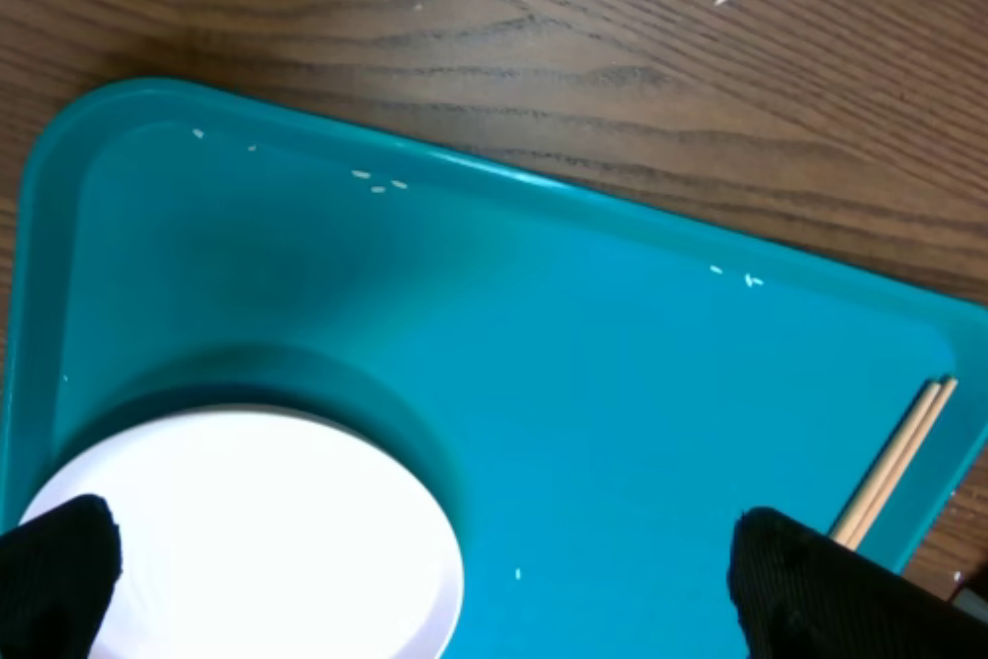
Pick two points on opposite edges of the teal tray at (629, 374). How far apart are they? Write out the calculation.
Actual size ≈ 41.2 cm
Edges: (15, 283), (922, 533)
Size in pixels = √((922 - 15)² + (533 - 283)²) = 941 px
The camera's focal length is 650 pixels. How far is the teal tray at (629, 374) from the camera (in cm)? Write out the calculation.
Depth = focal length · actual size / size in pixels = 650 · 41.2 / 941 = 28.5 cm
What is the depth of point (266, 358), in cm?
25.7
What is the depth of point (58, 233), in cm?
22.9
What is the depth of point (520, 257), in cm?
25.3
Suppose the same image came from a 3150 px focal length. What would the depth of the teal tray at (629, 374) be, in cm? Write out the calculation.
Depth = focal length · actual size / size in pixels = 3150 · 41.2 / 941 = 137.9 cm
